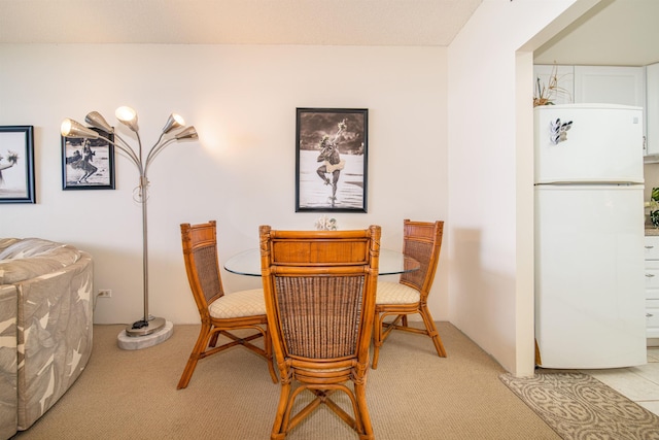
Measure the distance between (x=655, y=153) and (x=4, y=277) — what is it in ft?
15.7

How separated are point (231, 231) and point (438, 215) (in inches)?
81.8

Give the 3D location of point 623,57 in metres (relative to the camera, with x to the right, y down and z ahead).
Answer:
(2.67, -1.48, 2.38)

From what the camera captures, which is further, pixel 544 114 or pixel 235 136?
pixel 235 136

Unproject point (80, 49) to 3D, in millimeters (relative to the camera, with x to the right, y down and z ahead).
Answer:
(-2409, -1646, 2543)

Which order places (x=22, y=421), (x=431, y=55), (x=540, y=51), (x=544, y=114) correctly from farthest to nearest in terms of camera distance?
1. (x=431, y=55)
2. (x=540, y=51)
3. (x=544, y=114)
4. (x=22, y=421)

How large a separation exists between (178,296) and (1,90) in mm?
2589

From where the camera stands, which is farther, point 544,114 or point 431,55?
point 431,55

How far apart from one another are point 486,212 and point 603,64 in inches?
78.6

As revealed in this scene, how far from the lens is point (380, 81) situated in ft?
8.63

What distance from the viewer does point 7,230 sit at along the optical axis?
99.3 inches

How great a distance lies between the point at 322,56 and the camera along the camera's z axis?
2.61 metres

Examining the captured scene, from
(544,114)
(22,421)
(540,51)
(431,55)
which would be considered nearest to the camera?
(22,421)

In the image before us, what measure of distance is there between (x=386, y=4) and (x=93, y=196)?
3171 millimetres

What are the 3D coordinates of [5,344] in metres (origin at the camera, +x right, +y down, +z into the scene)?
(-1.51, 0.58, 1.23)

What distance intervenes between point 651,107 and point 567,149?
1.68 m

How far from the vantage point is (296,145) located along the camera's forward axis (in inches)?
102

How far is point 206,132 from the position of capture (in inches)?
102

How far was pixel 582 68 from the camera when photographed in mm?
2441

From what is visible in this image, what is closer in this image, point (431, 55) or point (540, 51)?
point (540, 51)

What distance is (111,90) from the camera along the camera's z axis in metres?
2.56

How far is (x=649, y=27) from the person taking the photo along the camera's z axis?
6.75ft

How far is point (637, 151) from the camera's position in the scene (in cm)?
171
